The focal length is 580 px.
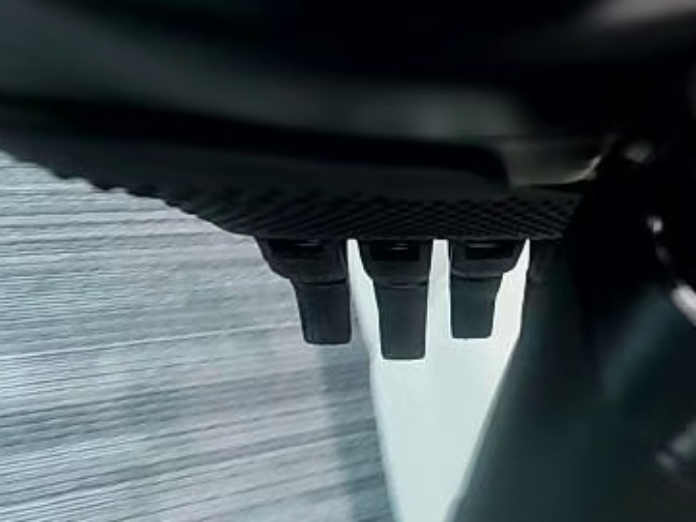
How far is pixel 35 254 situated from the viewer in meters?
0.614

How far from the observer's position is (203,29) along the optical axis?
54mm

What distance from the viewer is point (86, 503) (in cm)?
57.0

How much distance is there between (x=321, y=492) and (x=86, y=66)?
1.904ft

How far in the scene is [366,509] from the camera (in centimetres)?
58.4

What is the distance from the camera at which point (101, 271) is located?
615 mm

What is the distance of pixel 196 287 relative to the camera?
0.621 m

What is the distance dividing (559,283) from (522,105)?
26 millimetres

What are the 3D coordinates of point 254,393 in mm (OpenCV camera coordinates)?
(-89, 131, 600)

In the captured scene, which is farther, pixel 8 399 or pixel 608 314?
pixel 8 399

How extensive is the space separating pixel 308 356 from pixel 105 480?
20.7 cm

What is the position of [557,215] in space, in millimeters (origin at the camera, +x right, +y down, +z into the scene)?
(29, -6, 78)

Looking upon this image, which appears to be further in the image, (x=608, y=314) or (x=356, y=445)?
(x=356, y=445)

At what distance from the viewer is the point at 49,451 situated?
58.0 cm

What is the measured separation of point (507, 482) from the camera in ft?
0.254

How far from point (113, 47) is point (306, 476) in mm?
578

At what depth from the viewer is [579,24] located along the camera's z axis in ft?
0.161

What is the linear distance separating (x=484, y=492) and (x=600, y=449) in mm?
24

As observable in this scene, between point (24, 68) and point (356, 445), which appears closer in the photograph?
point (24, 68)

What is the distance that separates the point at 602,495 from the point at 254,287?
1.889ft

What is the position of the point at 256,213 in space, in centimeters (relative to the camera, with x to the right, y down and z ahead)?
(-1.1, -0.6, 8.0)
